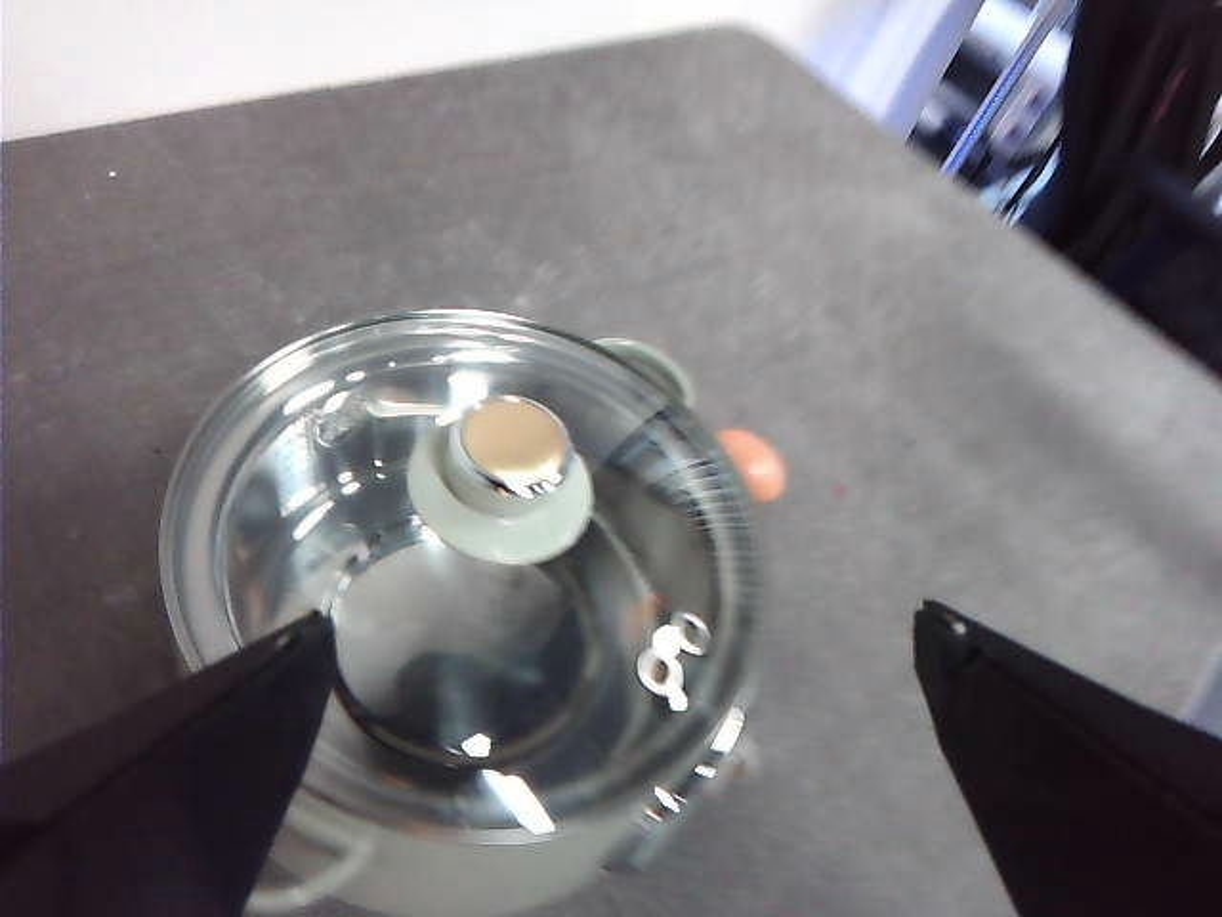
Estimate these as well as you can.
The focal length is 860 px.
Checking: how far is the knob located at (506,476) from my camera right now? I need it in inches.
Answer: Somewhere near 11.9 in.
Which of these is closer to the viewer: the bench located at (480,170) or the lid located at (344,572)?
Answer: The nearer one is the lid.
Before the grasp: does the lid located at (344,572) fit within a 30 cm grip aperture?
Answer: yes
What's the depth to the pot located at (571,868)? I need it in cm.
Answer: 30.1 cm.
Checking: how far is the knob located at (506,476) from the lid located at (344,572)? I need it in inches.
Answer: Best guess: 7.1 in.
